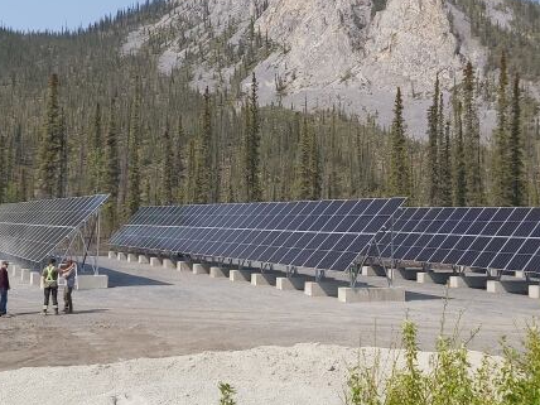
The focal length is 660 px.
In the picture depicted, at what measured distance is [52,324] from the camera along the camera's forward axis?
19375 mm

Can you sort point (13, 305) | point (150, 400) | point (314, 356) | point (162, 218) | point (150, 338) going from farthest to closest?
point (162, 218), point (13, 305), point (150, 338), point (314, 356), point (150, 400)

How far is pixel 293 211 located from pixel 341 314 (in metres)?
13.7

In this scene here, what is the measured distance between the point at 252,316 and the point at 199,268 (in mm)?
16794

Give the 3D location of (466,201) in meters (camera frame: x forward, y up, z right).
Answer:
(72.10, 0.16, 20.61)

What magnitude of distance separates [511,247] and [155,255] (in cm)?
2686

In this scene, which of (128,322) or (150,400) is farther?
(128,322)

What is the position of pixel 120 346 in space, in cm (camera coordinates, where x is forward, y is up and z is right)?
(1636, -357, -371)

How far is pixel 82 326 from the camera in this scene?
19.3 metres

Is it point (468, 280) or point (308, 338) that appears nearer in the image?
point (308, 338)

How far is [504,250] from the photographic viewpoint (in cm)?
3012

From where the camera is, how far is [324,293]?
28333 mm

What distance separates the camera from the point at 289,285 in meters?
30.5

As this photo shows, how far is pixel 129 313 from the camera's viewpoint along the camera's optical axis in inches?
870

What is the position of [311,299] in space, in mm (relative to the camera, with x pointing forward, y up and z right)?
(26822, -3867, 1604)

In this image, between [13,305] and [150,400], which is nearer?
[150,400]

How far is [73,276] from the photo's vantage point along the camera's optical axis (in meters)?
28.9

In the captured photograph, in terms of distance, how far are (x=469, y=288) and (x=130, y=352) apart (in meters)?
21.1

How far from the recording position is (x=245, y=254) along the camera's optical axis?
33.5 meters

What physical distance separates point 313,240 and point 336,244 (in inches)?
89.5

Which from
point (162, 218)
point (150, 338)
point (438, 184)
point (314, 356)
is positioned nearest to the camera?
point (314, 356)

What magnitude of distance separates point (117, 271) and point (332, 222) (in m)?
14.1

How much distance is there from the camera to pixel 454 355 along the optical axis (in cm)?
555
